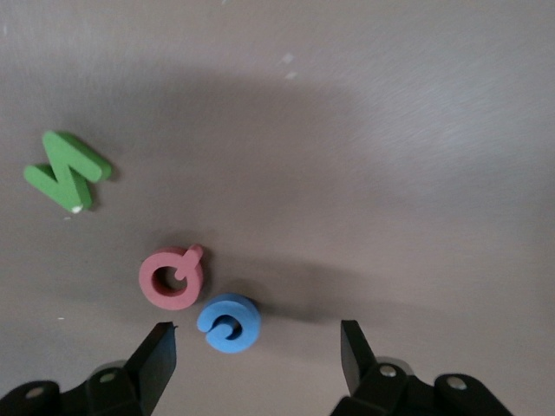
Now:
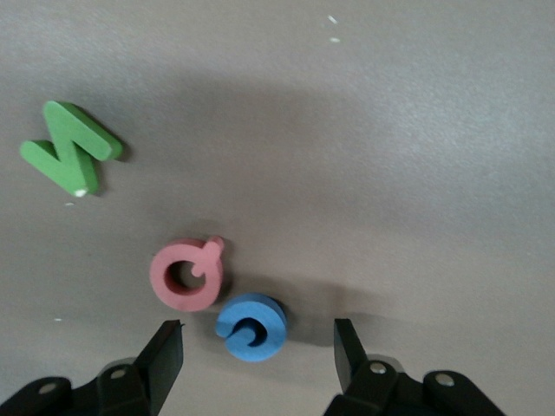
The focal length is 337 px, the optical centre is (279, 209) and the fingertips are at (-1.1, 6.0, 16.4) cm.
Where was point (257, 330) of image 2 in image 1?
[234, 325]
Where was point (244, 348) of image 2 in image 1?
[223, 341]
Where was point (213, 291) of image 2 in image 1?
[194, 292]
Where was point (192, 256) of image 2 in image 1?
[174, 263]
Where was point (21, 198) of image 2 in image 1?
[25, 214]
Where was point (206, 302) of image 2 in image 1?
[189, 301]
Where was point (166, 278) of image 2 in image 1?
[153, 282]
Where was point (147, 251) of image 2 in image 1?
[137, 258]
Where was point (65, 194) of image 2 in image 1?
[63, 210]
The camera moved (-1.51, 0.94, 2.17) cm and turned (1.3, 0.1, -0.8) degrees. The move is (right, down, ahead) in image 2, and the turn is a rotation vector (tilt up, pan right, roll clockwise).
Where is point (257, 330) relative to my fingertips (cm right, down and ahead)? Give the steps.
Same point in image 1: (234, 325)
Lens distortion: small
With the camera's turn undone = (234, 325) rotated by (-1.3, -0.1, 0.8) degrees = (231, 333)
Shift in x = 231 - 257 = -26 px
Pixels from centre = 231 - 279 = -48 px
Depth = (focal length * move right - pixels from centre * move ahead) / shift = (337 * (-1.51) - (-48) * 2.17) / (-26) = (-508.87 - (-104.16)) / (-26) = -404.71 / (-26) = 15.6 cm
Right of the camera = (x - centre x) * depth / focal length = (257 - 279) * 15.6 / 337 = -1.0 cm
Down from the camera = (y - centre y) * depth / focal length = (330 - 209) * 15.6 / 337 = 5.6 cm
Offset = (right, down, depth) - fingertips = (-1.0, 5.6, 15.6) - (-1.1, 6.0, 16.4) = (0.1, -0.4, -0.8) cm
Between the fingers? yes
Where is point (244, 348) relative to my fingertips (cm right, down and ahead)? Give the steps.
Same point in image 1: (223, 341)
Lens distortion: small
With the camera's turn undone = (223, 341) rotated by (-1.3, -0.1, 0.8) degrees = (220, 349)
Shift in x = 220 - 244 = -24 px
Pixels from centre = 220 - 279 = -59 px
Depth = (focal length * move right - pixels from centre * move ahead) / shift = (337 * (-1.51) - (-59) * 2.17) / (-24) = (-508.87 - (-128.03)) / (-24) = -380.84 / (-24) = 15.9 cm
Right of the camera = (x - centre x) * depth / focal length = (244 - 279) * 15.9 / 337 = -1.7 cm
Down from the camera = (y - centre y) * depth / focal length = (348 - 209) * 15.9 / 337 = 6.6 cm
Offset = (right, down, depth) - fingertips = (-1.7, 6.6, 15.9) - (-1.1, 6.0, 16.4) = (-0.6, 0.6, -0.5) cm
Between the fingers? yes
